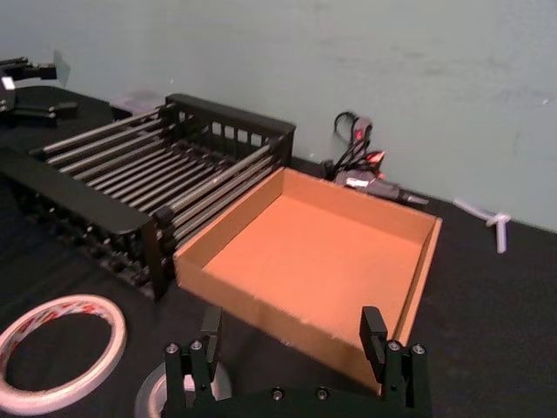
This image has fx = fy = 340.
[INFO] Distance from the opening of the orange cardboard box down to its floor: 3.8 cm
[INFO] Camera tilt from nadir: 56°
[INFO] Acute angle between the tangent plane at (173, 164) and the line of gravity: 89°
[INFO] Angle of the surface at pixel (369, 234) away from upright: 88°
